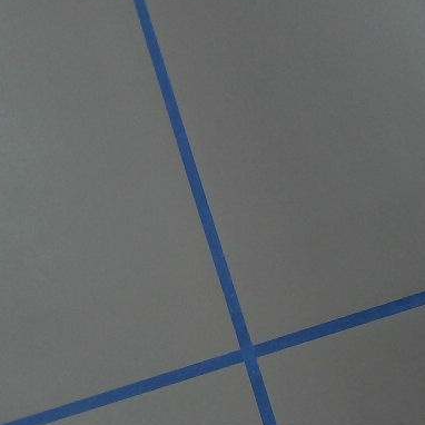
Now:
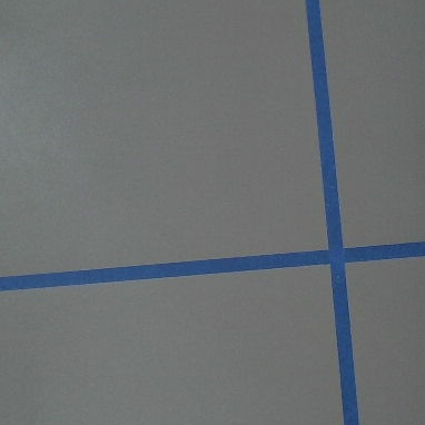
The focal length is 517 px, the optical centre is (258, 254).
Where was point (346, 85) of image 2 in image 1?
[226, 206]
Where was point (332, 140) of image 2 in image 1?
[224, 255]
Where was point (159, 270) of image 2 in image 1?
[99, 400]
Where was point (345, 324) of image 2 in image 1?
[268, 412]
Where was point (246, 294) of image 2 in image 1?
[178, 404]
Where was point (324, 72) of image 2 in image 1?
[206, 200]
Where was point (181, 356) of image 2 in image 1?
out of view
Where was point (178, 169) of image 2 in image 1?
[99, 308]
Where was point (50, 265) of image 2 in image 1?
[3, 416]
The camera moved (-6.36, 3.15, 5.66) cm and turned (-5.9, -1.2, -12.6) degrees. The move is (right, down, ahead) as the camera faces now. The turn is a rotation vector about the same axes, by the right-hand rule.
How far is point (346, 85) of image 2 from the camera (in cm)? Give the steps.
Same point in image 1: (226, 206)
Lens distortion: small
Without the rotation = (226, 206) rotated by (5.9, 1.2, 12.6) degrees = (254, 147)
Parallax in x = 254 - 346 = -92 px
Pixels from centre = 254 - 258 = -4 px
Depth = (focal length × move right - pixels from centre × move ahead) / parallax = (517 × (-6.36) - (-4) × 5.66) / (-92) = (-3288.12 - (-22.64)) / (-92) = -3265.48 / (-92) = 35.5 cm
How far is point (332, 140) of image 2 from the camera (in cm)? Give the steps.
Same point in image 1: (224, 255)
Lens distortion: small
Without the rotation = (224, 255) rotated by (5.9, 1.2, 12.6) degrees = (241, 196)
Parallax in x = 241 - 332 = -91 px
Pixels from centre = 241 - 258 = -17 px
Depth = (focal length × move right - pixels from centre × move ahead) / parallax = (517 × (-6.36) - (-17) × 5.66) / (-91) = (-3288.12 - (-96.22)) / (-91) = -3191.9 / (-91) = 35.1 cm
